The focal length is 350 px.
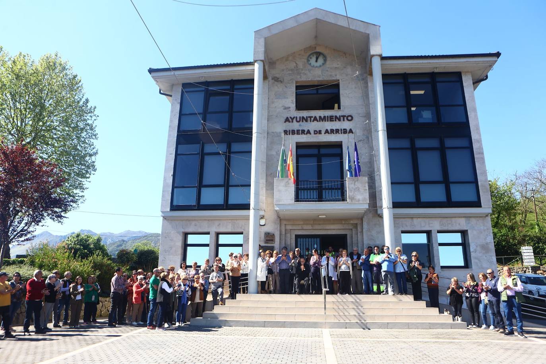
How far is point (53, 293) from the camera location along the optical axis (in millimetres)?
10172

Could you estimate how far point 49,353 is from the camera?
696cm

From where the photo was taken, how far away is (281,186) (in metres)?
15.4

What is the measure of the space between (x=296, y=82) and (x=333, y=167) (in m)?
5.06

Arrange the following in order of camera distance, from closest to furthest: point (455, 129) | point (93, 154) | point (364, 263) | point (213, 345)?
point (213, 345) → point (364, 263) → point (455, 129) → point (93, 154)

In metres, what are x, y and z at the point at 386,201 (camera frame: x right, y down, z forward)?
(4.81, 0.83, 14.77)

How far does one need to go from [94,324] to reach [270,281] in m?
6.32

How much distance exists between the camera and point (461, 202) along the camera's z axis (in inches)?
629

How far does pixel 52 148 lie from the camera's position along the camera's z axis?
79.6ft

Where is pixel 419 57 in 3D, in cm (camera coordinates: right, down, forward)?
(724, -616, 1734)

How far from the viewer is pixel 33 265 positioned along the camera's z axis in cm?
1495

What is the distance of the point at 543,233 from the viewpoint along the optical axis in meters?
29.5

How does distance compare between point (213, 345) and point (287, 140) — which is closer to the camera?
point (213, 345)

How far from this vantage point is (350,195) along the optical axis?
49.7ft

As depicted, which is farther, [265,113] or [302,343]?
[265,113]

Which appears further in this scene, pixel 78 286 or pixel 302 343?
pixel 78 286

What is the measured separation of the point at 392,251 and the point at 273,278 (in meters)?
4.88

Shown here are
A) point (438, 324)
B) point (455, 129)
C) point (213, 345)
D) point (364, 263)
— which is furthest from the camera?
point (455, 129)

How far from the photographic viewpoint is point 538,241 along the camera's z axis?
2892 centimetres

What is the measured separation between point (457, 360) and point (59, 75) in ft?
91.5

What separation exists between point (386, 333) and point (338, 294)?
2756 mm

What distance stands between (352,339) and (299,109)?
1394 centimetres

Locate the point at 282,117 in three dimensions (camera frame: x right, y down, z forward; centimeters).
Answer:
(50, -329, 1795)
